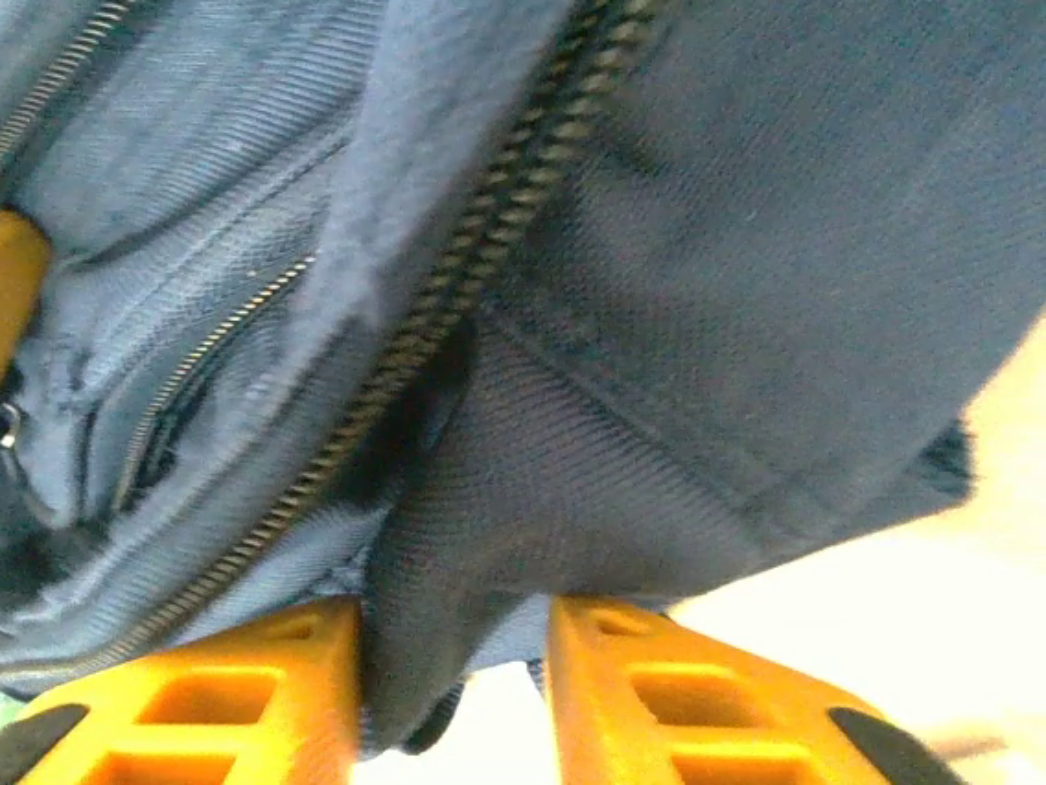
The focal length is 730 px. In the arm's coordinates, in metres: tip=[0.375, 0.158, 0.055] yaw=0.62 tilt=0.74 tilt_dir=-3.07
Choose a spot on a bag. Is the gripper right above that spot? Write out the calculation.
Bag: pixel (523, 262)
Where the gripper would land: (457, 625)
Offset right in the image ≈ 0.011 m
Offset up in the image ≈ 0.046 m
Image right, in the arm's axes = (cos(yaw), sin(yaw)) = (cos(0.62), sin(0.62)) = (0.814, 0.581)
Image up, in the arm's axes = (-sin(yaw), cos(yaw)) = (-0.581, 0.814)
Move = offset right × image right + offset up × image up = 0.011 × (0.814, 0.581) + 0.046 × (-0.581, 0.814) = (-0.018, 0.044) m
Goal = tip + move = (0.375, 0.158) + (-0.018, 0.044) = (0.357, 0.202) m
Length of the move = √((-0.018)² + 0.044²) = 0.048 m
Lined up (within 0.02 m)? 0.048 ≥ 0.02, so no
